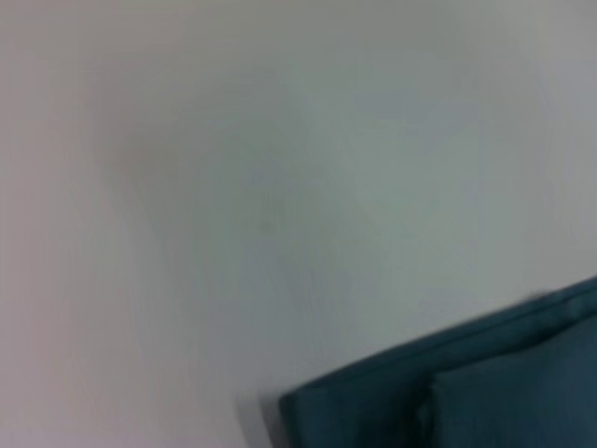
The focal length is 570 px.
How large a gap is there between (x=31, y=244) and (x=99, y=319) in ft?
0.109

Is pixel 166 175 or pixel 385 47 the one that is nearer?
pixel 166 175

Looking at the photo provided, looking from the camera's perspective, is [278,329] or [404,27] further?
[404,27]

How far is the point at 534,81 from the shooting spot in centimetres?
42.2

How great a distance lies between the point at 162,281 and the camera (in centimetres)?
19.9

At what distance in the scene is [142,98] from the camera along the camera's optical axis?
23.9 centimetres

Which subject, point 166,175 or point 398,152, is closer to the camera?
point 166,175

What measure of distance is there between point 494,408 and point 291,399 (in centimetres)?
8.2

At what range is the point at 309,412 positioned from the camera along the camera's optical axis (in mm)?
198

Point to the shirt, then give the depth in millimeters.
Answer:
(457,393), 215 millimeters

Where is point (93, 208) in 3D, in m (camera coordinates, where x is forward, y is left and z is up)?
(0.202, 0.070, 0.007)

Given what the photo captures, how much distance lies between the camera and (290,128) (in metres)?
0.271

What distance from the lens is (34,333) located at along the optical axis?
0.562 feet

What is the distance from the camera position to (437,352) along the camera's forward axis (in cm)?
23.7

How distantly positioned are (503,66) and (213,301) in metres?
0.309

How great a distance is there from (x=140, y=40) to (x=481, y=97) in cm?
22.4

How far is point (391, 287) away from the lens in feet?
0.810

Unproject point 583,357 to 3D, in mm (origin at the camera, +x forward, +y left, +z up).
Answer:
(261, -132, -59)
